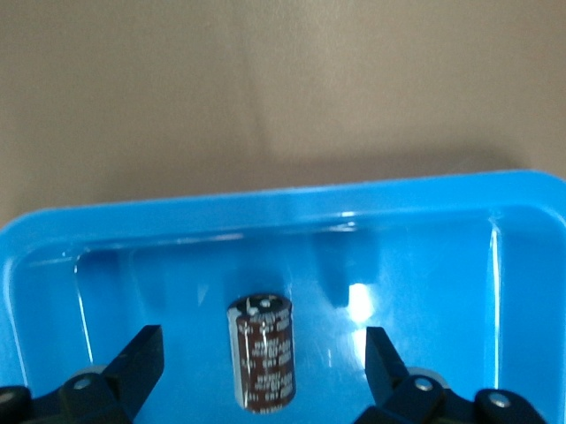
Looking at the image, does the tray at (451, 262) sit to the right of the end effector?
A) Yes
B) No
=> A
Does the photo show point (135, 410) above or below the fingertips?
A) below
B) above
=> A
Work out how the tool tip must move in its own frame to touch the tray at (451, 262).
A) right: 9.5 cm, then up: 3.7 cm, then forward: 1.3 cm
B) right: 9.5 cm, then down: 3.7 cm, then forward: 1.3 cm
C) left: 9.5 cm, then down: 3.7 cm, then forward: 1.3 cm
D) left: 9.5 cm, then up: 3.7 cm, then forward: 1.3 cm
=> A
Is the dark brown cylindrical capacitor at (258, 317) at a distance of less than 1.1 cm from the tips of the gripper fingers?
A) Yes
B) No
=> B
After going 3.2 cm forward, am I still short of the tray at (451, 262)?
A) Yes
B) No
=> B
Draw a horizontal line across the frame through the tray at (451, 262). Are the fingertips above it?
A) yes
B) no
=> B
